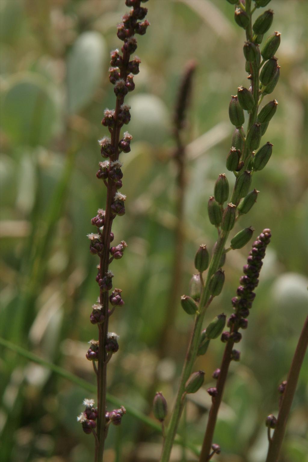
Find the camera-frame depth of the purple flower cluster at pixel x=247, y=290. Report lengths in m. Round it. Its depth is about 0.14 m.
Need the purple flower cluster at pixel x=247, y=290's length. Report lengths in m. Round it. Roughly 0.02 m.
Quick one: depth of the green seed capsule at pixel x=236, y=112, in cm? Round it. The green seed capsule at pixel x=236, y=112 sits about 13 cm away.
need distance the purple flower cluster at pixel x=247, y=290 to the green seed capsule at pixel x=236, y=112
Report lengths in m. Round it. Around 0.03 m.
